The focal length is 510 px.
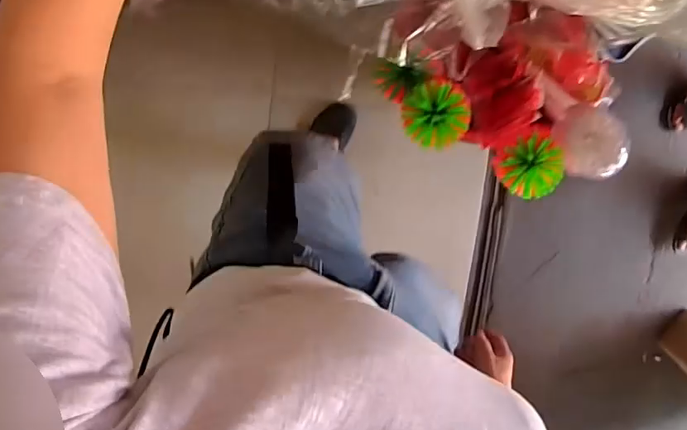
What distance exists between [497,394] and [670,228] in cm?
131.0

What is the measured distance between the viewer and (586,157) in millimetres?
548

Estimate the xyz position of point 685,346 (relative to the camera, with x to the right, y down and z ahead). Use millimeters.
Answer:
(1002, 439, 1237)

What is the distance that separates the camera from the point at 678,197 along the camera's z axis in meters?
1.257

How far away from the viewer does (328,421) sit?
214mm

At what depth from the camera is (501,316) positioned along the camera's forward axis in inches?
54.06

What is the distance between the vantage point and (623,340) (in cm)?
136.4

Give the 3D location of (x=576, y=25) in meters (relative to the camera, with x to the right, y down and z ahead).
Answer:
(0.287, -0.223, 0.544)

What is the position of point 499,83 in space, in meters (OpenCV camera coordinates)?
(0.207, -0.170, 0.636)

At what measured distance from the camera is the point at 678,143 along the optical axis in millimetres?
1216

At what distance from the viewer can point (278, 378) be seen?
0.215 metres

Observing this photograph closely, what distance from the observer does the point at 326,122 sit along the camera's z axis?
4.236ft

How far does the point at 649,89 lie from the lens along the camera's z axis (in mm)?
1193
